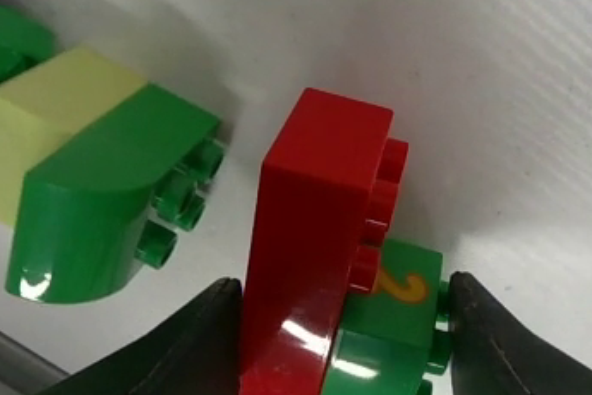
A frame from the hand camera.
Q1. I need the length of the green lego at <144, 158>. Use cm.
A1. 5.6 centimetres

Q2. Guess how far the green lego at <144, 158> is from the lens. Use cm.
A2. 13.8 centimetres

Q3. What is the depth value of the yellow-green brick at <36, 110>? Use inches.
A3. 5.3 inches

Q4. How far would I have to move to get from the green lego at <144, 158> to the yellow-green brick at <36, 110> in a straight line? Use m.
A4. 0.023 metres

